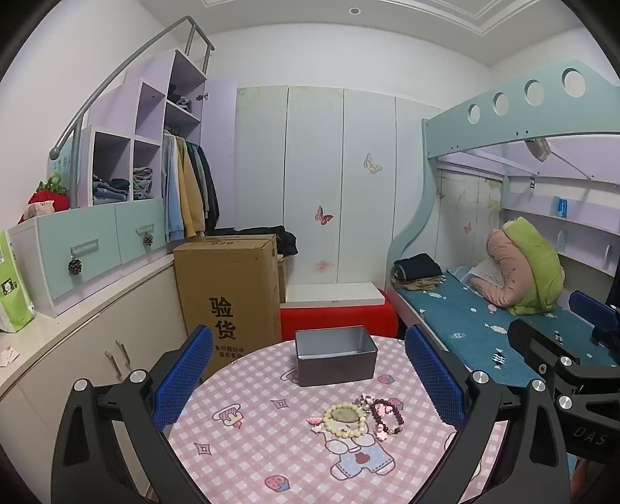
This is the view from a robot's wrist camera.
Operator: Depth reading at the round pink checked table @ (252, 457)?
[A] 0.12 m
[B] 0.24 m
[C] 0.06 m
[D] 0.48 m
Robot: [B] 0.24 m
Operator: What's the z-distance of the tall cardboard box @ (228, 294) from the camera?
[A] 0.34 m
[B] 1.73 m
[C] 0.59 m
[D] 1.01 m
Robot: [D] 1.01 m
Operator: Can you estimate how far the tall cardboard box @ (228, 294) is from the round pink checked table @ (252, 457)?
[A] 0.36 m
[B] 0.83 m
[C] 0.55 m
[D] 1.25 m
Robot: [B] 0.83 m
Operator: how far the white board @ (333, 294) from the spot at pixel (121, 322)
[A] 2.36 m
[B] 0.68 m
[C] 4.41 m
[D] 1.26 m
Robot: [D] 1.26 m
